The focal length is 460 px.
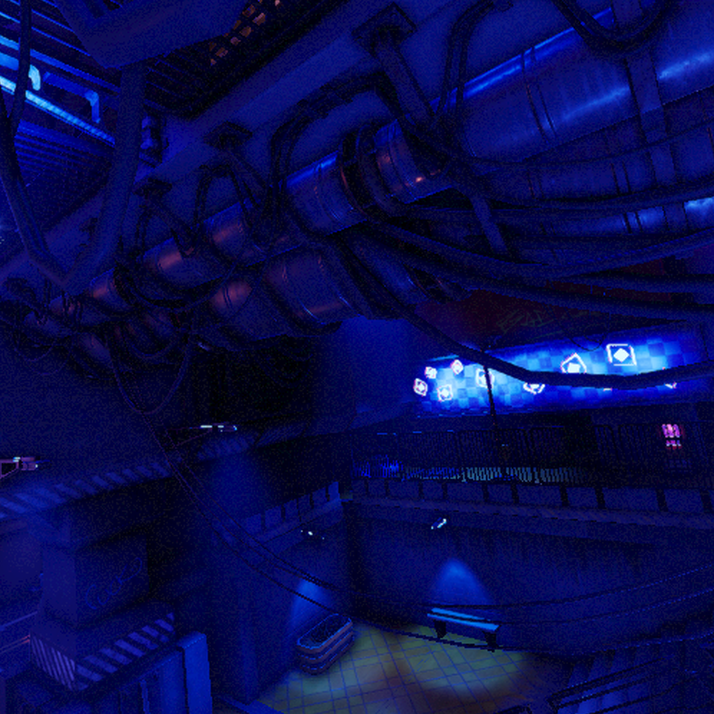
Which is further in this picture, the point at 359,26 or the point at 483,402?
the point at 483,402

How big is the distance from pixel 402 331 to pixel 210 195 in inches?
778

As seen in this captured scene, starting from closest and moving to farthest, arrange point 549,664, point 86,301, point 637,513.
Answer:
point 86,301
point 637,513
point 549,664

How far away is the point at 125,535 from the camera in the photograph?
13.1 meters

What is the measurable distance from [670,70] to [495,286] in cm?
220

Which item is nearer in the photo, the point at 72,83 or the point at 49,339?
the point at 72,83

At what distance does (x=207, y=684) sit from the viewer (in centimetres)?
1363

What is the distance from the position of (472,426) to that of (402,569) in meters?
8.41

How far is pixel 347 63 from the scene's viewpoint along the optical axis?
12.6 feet

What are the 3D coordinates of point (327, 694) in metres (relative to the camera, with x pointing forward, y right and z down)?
(14.96, -0.99, 10.19)

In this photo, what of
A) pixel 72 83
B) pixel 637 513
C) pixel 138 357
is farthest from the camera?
pixel 637 513

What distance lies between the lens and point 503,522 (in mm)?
16337

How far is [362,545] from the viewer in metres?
19.8

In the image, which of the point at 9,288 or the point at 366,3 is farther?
the point at 9,288

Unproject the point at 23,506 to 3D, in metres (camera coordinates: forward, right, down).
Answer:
(10.55, -7.84, 3.47)

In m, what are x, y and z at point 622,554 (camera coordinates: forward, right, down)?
(14.49, 7.61, 5.60)

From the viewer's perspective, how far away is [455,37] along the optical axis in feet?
11.8

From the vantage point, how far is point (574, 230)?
477 cm

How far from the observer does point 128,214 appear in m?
6.34

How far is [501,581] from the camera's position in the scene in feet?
54.4

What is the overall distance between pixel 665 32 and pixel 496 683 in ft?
54.7

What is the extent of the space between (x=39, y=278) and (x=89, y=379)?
3.66 m

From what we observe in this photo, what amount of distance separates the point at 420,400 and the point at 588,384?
2079cm
